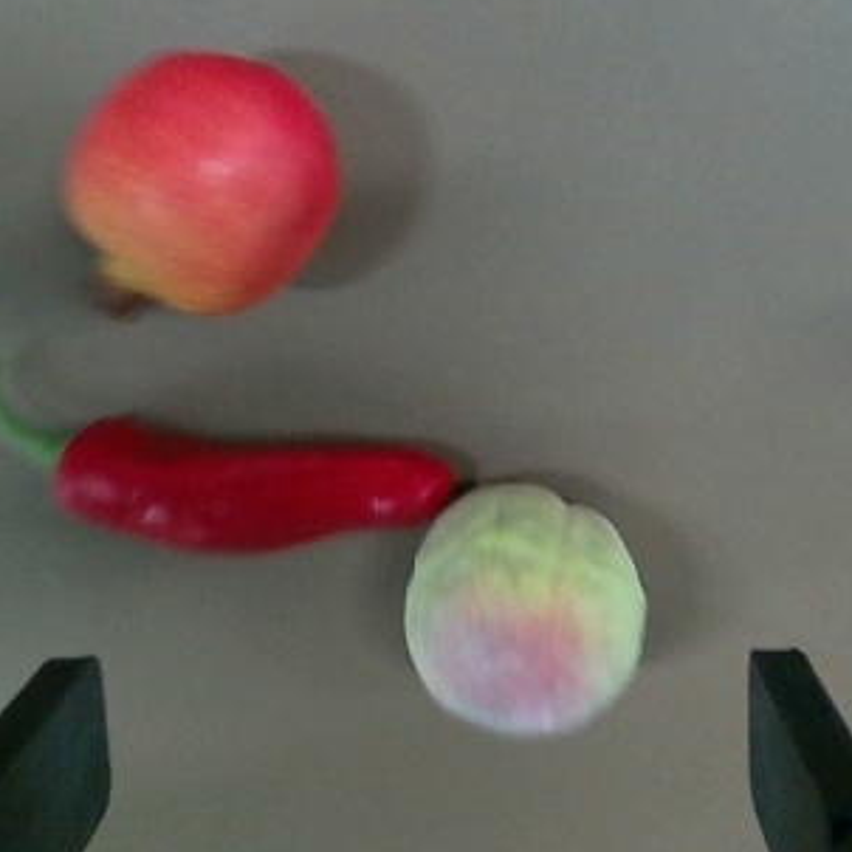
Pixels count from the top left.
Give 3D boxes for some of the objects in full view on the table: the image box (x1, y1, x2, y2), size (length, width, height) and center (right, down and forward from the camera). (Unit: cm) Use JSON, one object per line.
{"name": "green and pink peach", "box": [403, 482, 646, 736], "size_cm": [7.2, 6.3, 6.4], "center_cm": [3.4, 5.2, 36.1]}

